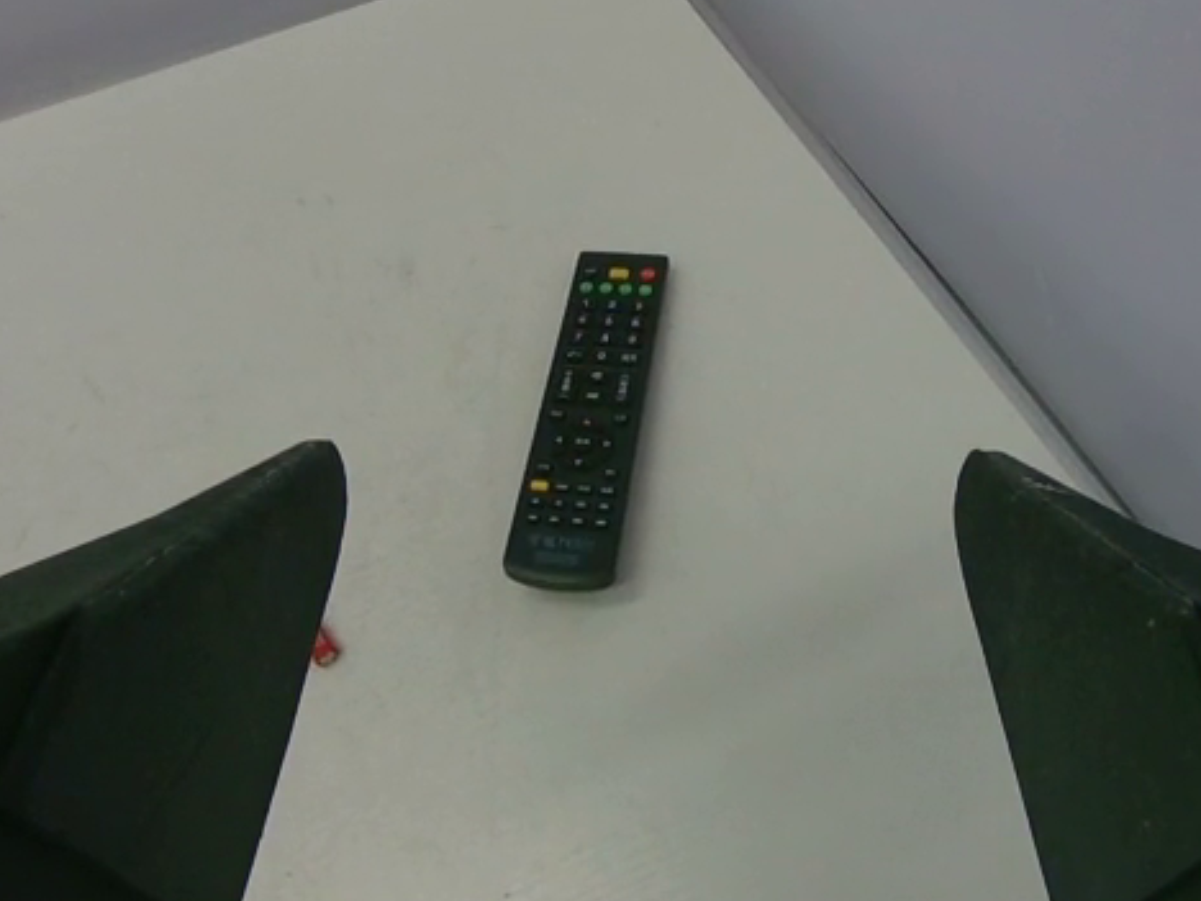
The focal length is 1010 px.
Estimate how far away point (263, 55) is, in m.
0.652
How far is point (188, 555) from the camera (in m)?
0.100
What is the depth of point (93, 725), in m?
0.084
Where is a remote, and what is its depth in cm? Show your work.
Pixel: (576, 483)
Edge pixels: (540, 410), (639, 428)
Span in the image = sqrt((639 - 540)**2 + (428 - 410)**2) = 101 px
True span ~ 4.6 cm
Depth = focal length * true span / span in the image = 1010 * 4.6 / 101 = 46.0 cm
